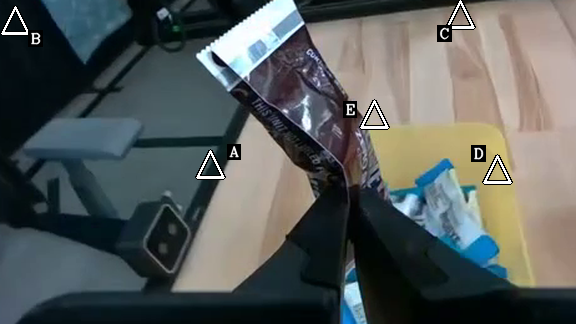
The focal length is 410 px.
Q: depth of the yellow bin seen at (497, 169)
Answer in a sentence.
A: Relative to the camera, the yellow bin seen at (497, 169) sits at a depth of 27.5 cm.
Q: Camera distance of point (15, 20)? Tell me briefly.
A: The distance between the lens and point (15, 20) is 221.2 cm.
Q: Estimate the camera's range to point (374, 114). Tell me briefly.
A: Along the camera's viewing axis, point (374, 114) is 42.7 cm out.
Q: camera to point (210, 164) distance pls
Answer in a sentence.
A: In this image, the depth of point (210, 164) is roughly 44.2 cm.
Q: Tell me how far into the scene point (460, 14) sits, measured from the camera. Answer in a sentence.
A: As far as I can tell, point (460, 14) is 53.1 cm from the camera.
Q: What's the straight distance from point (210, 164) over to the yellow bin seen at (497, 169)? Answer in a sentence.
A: As the crow flies, point (210, 164) to the yellow bin seen at (497, 169) is 28.4 cm.
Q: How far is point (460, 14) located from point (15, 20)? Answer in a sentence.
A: A straight line from point (460, 14) to point (15, 20) would be 243.9 cm long.
